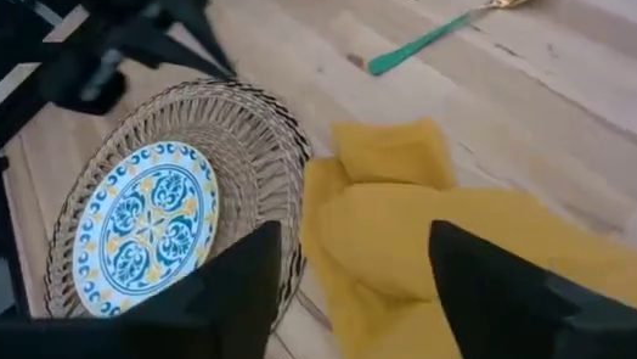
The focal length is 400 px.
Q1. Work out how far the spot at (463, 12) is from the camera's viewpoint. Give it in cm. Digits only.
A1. 40.2

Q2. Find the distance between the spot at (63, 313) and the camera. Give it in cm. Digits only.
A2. 45.8

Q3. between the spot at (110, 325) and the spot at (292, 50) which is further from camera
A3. spot at (292, 50)

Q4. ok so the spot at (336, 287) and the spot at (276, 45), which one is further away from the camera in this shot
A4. spot at (276, 45)

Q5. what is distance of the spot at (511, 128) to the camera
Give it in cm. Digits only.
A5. 33.9

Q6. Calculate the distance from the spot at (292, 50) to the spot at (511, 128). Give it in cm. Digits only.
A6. 26.9

